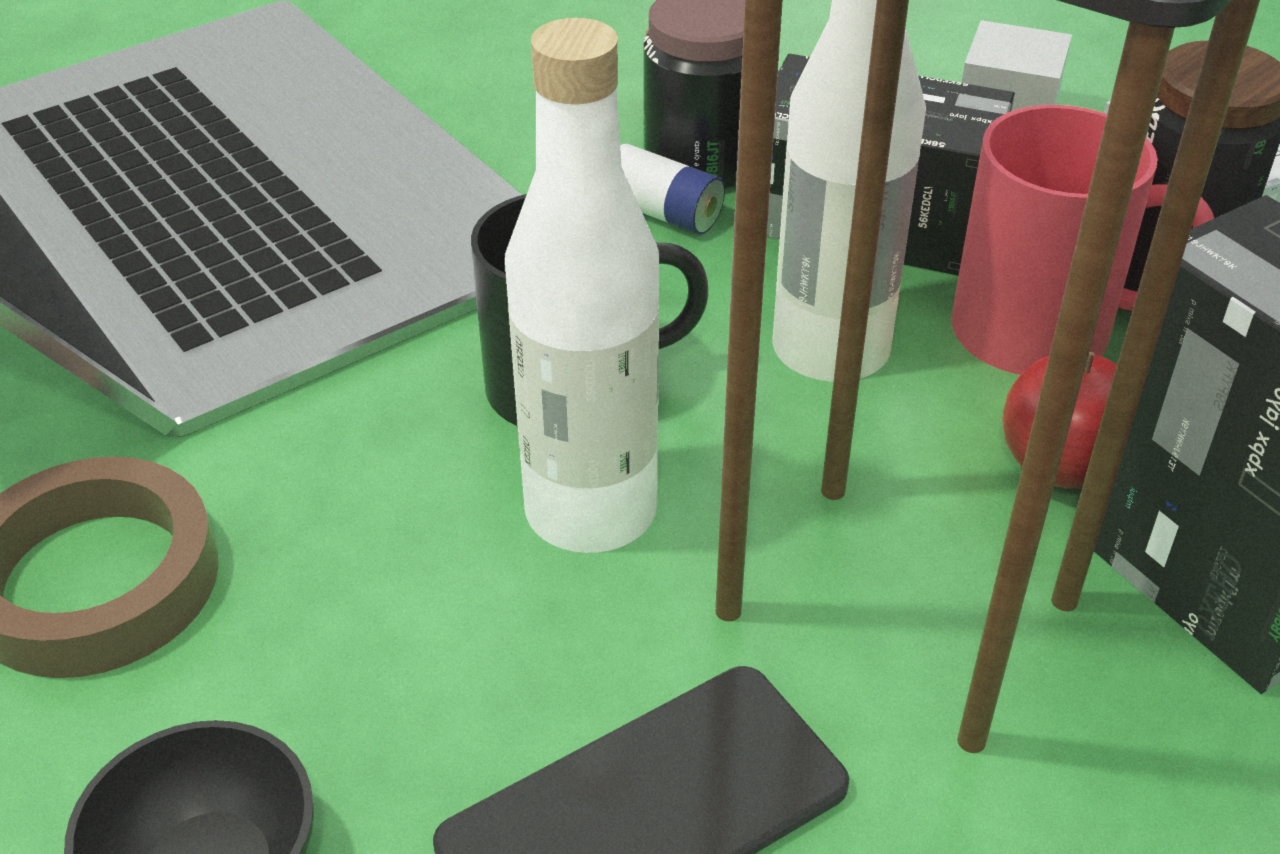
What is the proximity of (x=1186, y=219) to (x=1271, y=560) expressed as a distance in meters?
0.150

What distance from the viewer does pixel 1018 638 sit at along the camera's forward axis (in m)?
0.618

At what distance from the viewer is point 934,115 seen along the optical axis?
774mm

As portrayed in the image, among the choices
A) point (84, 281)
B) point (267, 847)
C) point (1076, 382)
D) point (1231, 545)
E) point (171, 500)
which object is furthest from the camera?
point (84, 281)

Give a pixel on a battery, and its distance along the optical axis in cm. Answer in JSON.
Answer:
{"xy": [673, 190], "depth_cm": 81.0}

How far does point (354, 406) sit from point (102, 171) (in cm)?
25.1

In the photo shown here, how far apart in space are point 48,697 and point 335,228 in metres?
0.311

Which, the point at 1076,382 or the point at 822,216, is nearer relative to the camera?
the point at 1076,382

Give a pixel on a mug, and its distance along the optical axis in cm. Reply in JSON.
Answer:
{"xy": [1039, 233], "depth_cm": 68.4}

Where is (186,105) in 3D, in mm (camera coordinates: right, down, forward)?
(-274, -195, 904)

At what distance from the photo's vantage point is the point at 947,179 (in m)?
0.762

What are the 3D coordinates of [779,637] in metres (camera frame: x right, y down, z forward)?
(0.058, 0.087, 0.618)

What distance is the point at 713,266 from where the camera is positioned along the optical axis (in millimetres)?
806

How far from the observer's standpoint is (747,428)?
55.1cm

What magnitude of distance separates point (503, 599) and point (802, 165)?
23.3cm

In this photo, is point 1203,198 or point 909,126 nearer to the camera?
point 909,126

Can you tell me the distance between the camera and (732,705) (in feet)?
1.913

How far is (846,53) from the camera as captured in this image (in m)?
0.631

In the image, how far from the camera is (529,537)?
660 mm
